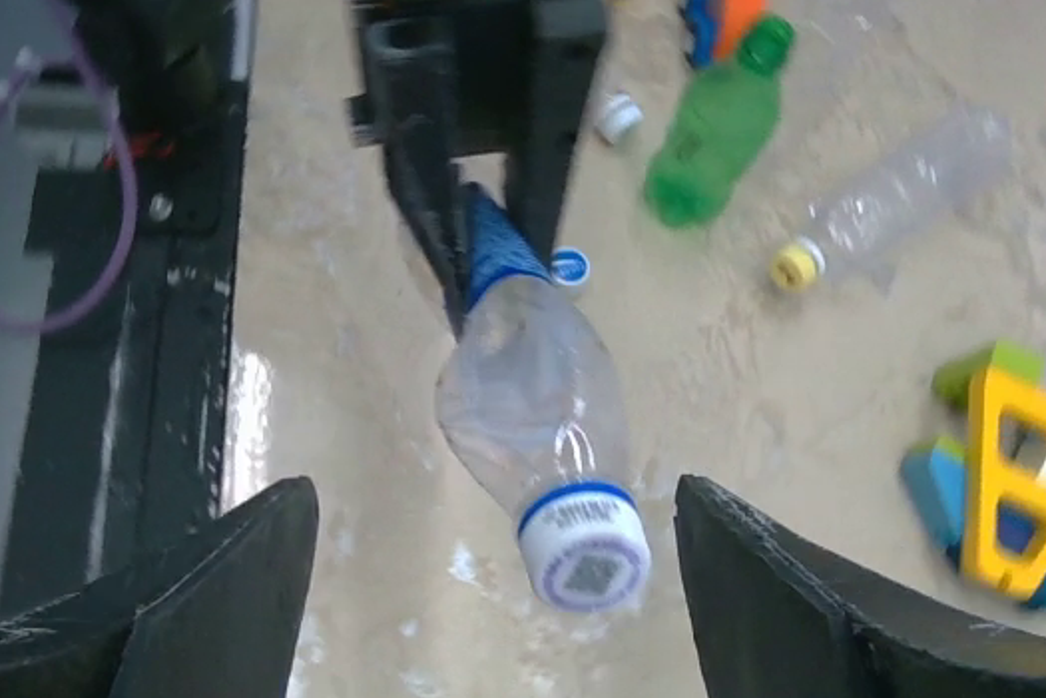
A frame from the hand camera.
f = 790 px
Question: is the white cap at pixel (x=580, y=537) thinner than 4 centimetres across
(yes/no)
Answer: Yes

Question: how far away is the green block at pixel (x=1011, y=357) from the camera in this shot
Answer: It's roughly 47.8 centimetres from the lens.

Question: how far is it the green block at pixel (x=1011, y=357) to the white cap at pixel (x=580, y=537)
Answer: Looks like 42.7 centimetres.

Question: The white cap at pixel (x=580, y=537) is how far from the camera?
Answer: I'd estimate 17.7 centimetres.

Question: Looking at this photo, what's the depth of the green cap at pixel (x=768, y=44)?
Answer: The green cap at pixel (x=768, y=44) sits about 42.3 centimetres away.

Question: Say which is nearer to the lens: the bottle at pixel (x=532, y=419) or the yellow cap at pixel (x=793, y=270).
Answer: The bottle is in front.

